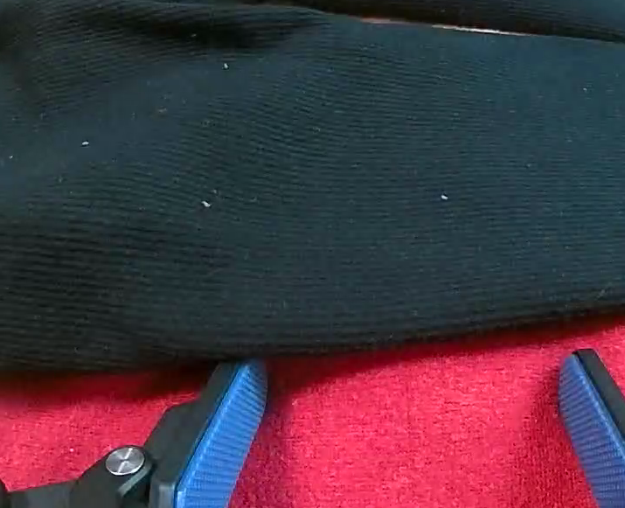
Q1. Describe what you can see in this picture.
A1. A dark, ribbed piece of fabric flecked with bits of lint lies across a red cloth, with the blue-padded fingers of your gripper at the bottom of the view.

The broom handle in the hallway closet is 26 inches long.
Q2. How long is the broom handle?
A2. 26 inches

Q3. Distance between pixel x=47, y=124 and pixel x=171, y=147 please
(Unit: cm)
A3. Straight line: 4.6 cm.

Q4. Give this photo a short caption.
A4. Dark ribbed fabric on red cloth

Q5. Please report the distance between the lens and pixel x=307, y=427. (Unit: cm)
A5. I'd say 11.0 cm.

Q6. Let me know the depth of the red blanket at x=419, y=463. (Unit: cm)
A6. I'd say 10.2 cm.

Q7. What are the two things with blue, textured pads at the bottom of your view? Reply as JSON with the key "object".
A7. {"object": "gripper fingers"}

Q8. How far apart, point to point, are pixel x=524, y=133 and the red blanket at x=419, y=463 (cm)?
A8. Straight line: 9.7 cm.

